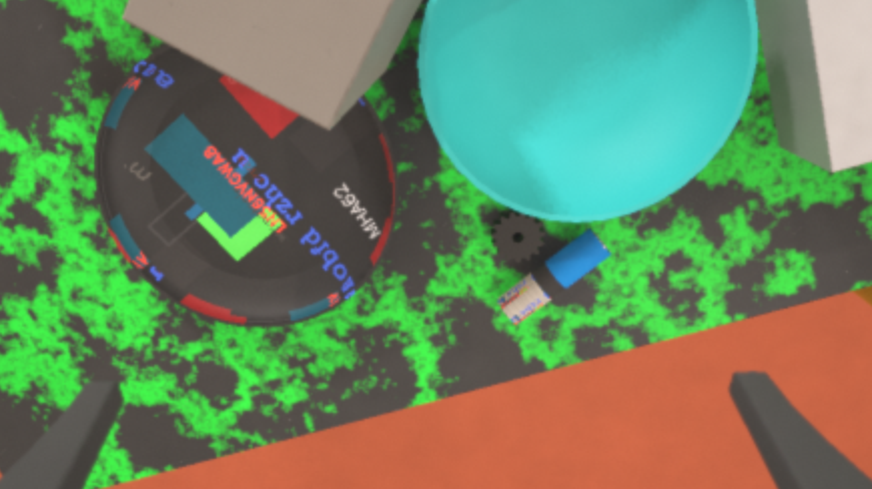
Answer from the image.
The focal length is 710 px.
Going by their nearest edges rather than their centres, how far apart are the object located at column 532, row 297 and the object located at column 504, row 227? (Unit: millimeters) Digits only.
7
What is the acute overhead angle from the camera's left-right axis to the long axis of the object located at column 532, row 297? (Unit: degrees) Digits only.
41
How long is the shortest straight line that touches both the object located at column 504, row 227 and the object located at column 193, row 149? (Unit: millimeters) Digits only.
53
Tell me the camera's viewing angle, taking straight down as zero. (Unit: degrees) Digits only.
20
